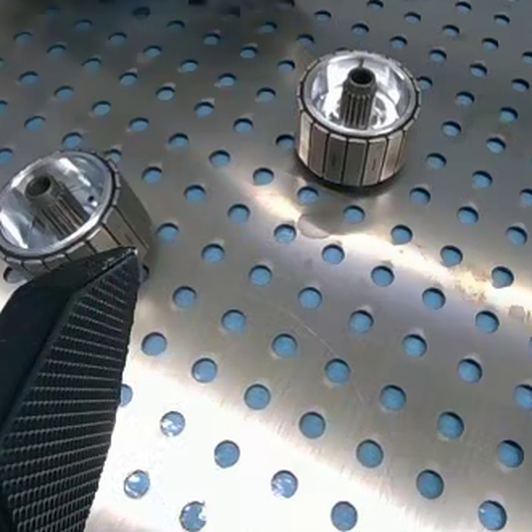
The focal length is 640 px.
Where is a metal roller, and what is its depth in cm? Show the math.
Location: (358, 97)
Edges: (357, 52), (357, 186)
Size in the image = 186 - 52 = 134 px
Physical size ≈ 4.5 cm
Depth = focal length × physical size / size in the image = 640 × 4.5 / 134 = 21.5 cm
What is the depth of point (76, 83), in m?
0.244
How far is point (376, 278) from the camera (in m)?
0.201
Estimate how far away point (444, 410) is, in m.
0.176
